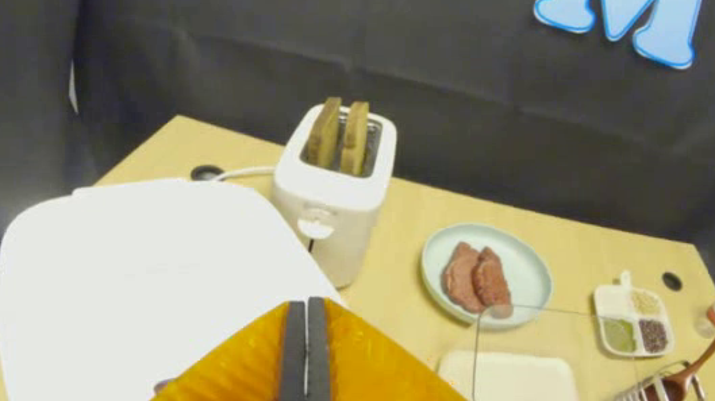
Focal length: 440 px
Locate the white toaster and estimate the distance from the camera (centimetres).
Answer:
337,201, 50.2 cm
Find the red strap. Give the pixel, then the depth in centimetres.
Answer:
no red strap in view
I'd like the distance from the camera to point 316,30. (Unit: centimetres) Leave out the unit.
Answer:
73.9
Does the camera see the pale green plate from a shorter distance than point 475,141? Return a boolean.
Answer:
true
